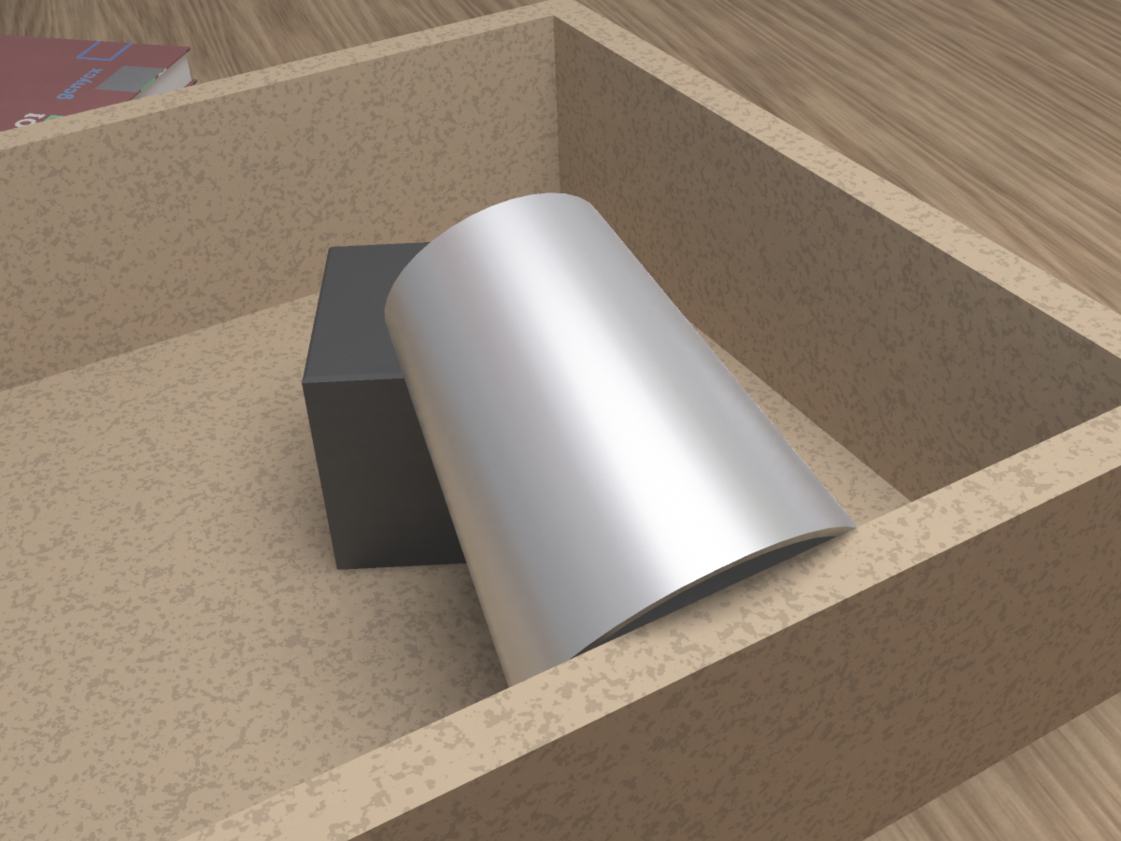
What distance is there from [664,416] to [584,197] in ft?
0.767

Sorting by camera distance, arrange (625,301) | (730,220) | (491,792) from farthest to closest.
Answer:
(730,220), (625,301), (491,792)

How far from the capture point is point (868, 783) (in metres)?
0.249

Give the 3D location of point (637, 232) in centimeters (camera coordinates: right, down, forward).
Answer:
(2.4, -5.9, 41.5)

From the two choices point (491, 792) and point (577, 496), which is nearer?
point (491, 792)

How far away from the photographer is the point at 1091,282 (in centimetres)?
42.1

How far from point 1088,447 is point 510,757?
12.2 centimetres

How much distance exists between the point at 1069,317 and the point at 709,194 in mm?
125

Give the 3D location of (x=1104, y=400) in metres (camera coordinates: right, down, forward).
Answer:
(0.110, -0.004, 0.267)

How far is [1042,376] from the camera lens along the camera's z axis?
280 millimetres

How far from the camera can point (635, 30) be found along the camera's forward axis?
1.978 ft

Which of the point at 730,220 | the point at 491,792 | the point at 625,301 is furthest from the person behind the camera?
the point at 730,220

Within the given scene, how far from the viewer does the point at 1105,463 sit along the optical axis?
0.235 meters

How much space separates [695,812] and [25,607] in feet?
0.590

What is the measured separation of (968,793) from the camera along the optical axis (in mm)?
269

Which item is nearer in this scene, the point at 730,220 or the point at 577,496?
the point at 577,496

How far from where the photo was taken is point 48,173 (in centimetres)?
36.2

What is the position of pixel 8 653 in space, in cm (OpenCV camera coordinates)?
(-12.8, 5.4, 30.5)

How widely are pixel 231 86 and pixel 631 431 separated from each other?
0.719 ft

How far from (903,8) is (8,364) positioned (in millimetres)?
430

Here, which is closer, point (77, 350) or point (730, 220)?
point (730, 220)

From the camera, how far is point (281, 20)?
0.628 meters

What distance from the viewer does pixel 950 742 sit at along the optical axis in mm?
258
